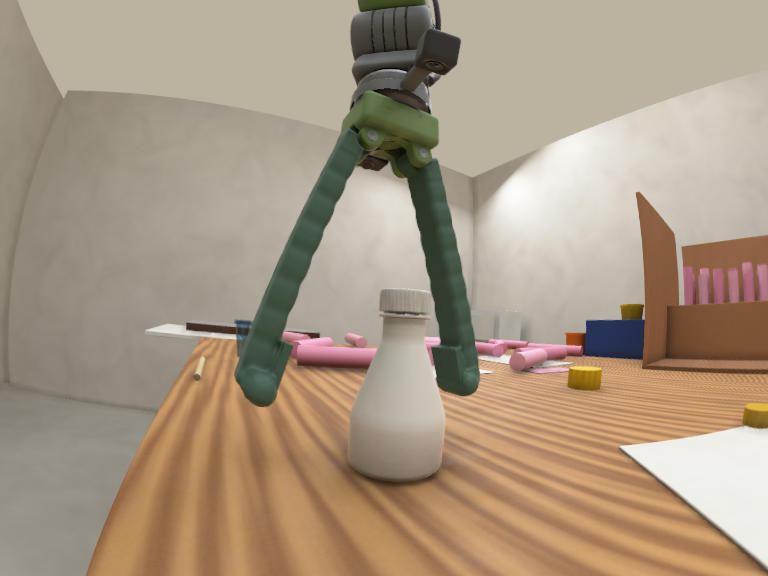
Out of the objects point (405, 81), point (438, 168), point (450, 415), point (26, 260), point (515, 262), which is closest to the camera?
point (405, 81)

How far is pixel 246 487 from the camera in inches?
5.77

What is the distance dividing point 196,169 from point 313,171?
3.352 feet

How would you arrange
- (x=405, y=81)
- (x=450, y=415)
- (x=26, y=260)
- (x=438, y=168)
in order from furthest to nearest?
(x=26, y=260) → (x=450, y=415) → (x=438, y=168) → (x=405, y=81)

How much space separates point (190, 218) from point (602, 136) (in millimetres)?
3446

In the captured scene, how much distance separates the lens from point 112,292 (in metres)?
1.876

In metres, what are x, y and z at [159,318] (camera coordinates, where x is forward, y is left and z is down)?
(2.057, 1.685, 0.229)

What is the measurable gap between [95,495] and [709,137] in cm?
400.6

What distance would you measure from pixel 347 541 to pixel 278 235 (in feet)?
8.653

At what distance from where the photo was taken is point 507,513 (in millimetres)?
135

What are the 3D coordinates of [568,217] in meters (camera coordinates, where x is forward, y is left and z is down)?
(2.485, -1.596, -0.610)

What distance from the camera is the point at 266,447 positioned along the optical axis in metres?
0.208

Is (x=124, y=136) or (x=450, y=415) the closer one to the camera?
(x=450, y=415)

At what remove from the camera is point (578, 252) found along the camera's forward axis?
2382mm

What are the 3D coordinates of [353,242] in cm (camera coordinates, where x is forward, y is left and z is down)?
(287.2, 27.0, -40.2)

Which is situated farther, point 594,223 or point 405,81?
point 594,223

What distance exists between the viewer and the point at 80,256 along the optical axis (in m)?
1.742

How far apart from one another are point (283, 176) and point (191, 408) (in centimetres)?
264.8

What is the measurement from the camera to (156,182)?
2.068 m

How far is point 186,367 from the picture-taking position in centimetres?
44.4

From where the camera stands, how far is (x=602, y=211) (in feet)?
7.166

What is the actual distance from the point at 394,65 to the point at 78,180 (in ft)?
9.696

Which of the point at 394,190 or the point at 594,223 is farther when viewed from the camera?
the point at 394,190
